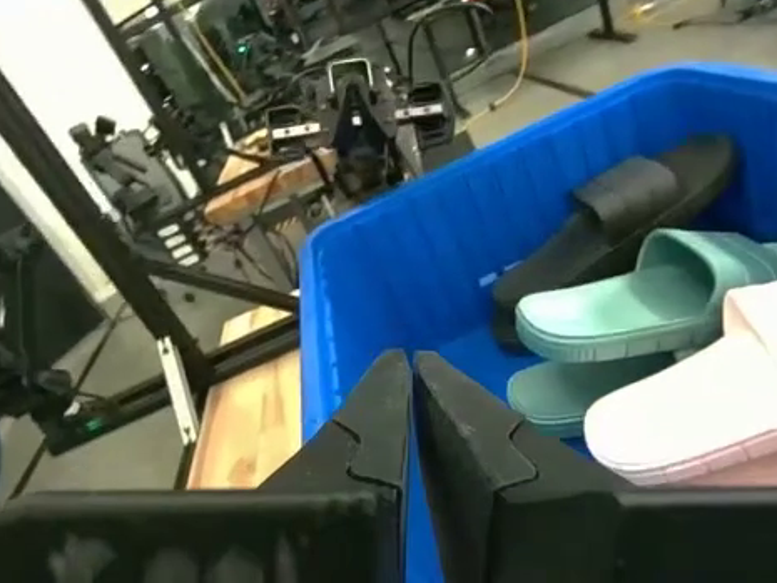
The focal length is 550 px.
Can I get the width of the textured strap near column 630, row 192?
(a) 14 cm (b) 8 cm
b

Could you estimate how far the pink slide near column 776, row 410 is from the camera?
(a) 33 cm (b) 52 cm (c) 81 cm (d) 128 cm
a

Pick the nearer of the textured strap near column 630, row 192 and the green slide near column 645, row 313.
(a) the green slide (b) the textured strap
a

